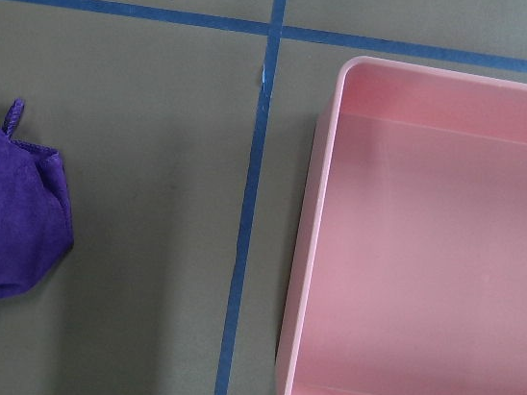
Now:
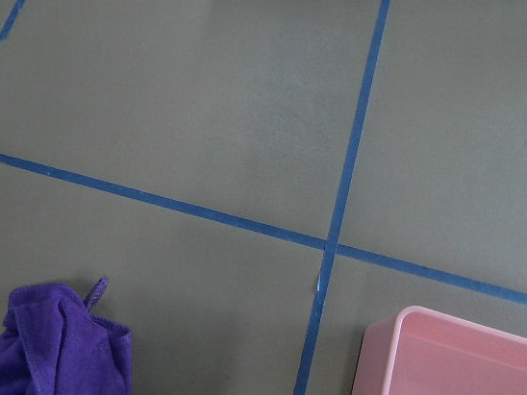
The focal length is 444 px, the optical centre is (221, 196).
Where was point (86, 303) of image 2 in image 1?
[4, 129]
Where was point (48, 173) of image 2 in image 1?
out of view
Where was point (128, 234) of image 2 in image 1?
[38, 47]
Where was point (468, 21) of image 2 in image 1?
out of view
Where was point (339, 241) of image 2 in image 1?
[285, 23]
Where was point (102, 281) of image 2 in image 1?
[17, 102]
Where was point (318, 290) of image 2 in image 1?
[264, 82]
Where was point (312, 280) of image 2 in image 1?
[256, 71]
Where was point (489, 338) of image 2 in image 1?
[448, 87]
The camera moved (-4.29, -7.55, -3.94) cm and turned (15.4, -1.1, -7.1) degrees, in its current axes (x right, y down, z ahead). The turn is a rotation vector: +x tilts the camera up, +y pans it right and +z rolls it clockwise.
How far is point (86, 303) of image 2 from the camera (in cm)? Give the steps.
Same point in image 1: (4, 129)
Lens distortion: small
Corrected for the turn = (4, 129) rotated by (-15.4, 1.1, 7.1) degrees = (19, 224)
Disparity in y = 224 - 303 = -79 px
Pixels from centre = 224 - 196 = 28 px
Depth = (focal length · move down - pixels from centre · move ahead) / disparity = (444 · (-7.55) - 28 · (-3.94)) / (-79) = (-3352.2 - (-110.32)) / (-79) = -3241.88 / (-79) = 41.0 cm
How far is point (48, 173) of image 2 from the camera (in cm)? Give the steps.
Same point in image 1: out of view, so can't triangulate
Depth by eye ≈ 44.7 cm
